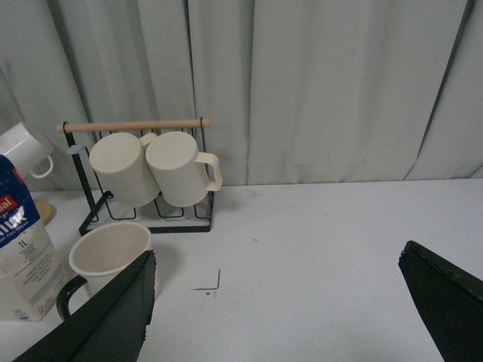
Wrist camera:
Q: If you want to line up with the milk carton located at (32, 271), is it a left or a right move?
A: Looks like left.
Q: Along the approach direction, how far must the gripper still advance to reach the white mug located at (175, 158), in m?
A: Around 0.304 m to go.
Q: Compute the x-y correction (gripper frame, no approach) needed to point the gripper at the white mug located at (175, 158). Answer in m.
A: Aligning the claw with the white mug located at (175, 158) in the gripper frame takes 0.102 m to the left and 0.108 m down.
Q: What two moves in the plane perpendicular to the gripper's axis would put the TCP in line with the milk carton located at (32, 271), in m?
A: Go 0.257 m to the left and 0.197 m down.
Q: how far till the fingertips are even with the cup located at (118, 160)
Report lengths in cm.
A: 30.1 cm or so.
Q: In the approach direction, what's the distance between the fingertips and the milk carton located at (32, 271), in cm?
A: It's 17.7 cm.
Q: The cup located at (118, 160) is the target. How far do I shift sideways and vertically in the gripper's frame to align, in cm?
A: Aligning the claw with the cup located at (118, 160) in gripper coordinates takes 18.1 cm to the left and 11.0 cm down.
